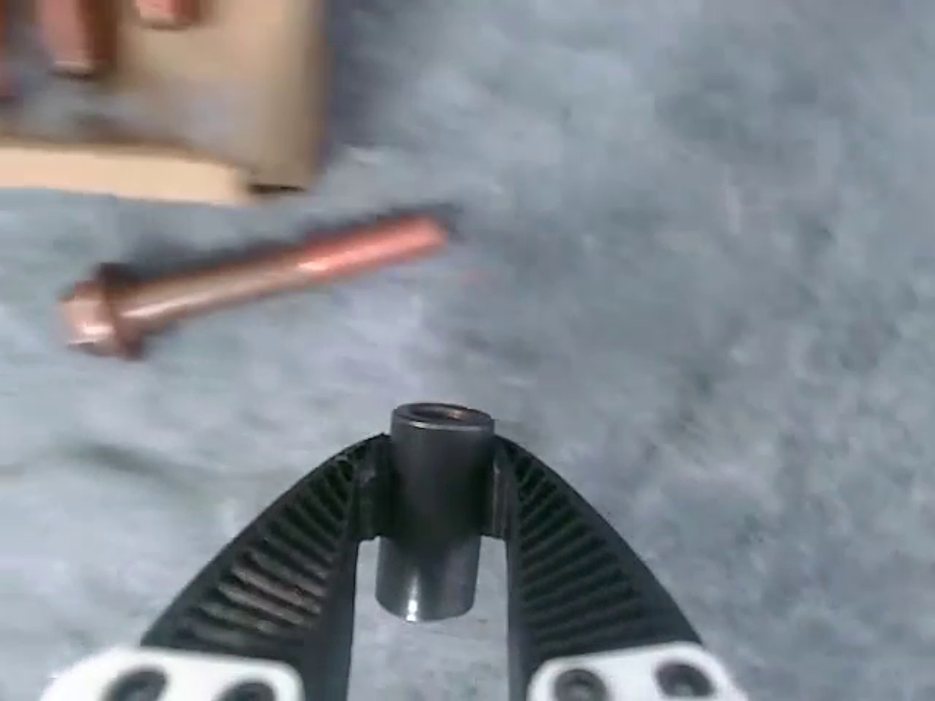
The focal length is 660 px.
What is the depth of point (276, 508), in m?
0.104
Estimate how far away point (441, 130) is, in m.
0.138
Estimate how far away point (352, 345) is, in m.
0.147
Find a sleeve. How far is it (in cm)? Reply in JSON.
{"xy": [434, 526], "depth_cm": 11.6}
